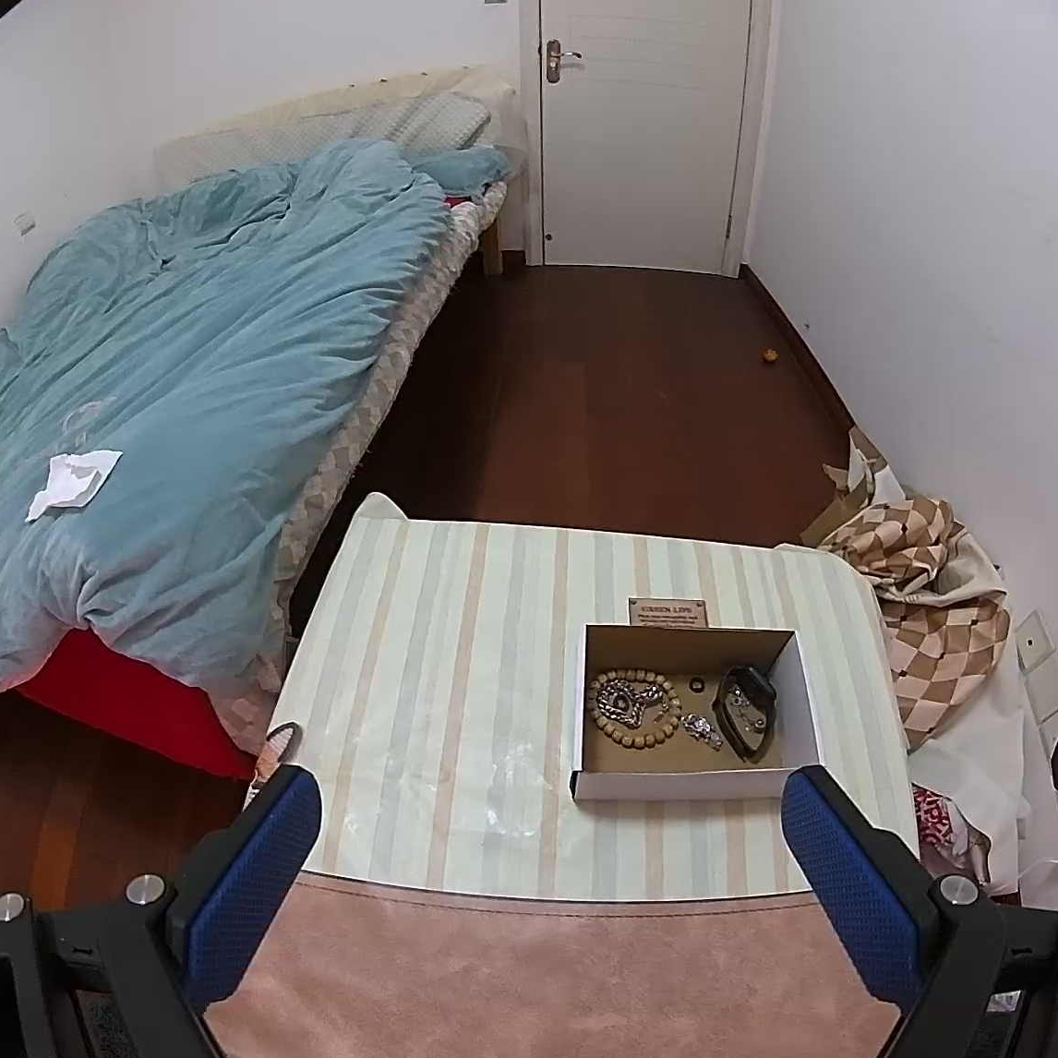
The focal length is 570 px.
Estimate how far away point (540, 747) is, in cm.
45.2
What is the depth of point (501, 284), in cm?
203.8
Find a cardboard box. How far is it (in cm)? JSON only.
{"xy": [613, 650], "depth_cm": 46.4}
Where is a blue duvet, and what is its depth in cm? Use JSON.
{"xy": [208, 330], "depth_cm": 67.0}
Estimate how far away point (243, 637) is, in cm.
48.7
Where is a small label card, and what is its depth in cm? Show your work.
Pixel: (679, 608)
Endpoints: (628, 612), (706, 614)
Apparent size = √((706 − 628)² + (614 − 612)²) = 78 px
True size ≈ 7.6 cm
Distance from the camera = focal length × true size / apparent size = 570 × 7.6 / 78 = 55.5 cm
